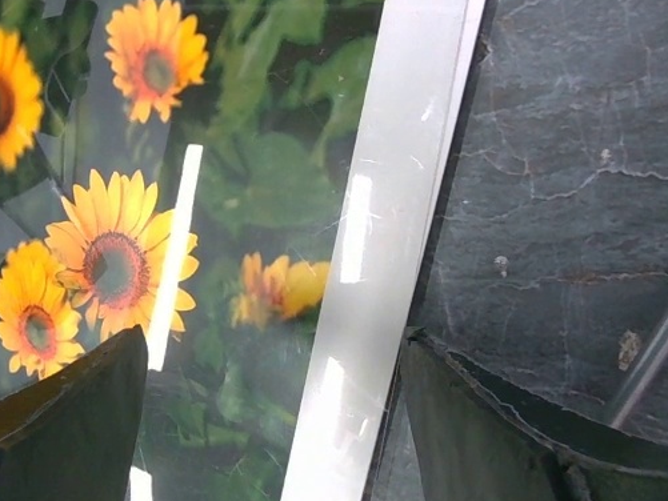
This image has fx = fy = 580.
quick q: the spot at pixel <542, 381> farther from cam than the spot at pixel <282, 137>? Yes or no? No.
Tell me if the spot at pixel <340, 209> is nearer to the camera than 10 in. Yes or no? Yes.
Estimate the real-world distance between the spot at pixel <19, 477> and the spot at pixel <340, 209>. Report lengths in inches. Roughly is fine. 4
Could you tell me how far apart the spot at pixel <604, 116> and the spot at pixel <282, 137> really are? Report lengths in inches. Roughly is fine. 3
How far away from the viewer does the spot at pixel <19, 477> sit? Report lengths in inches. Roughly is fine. 3
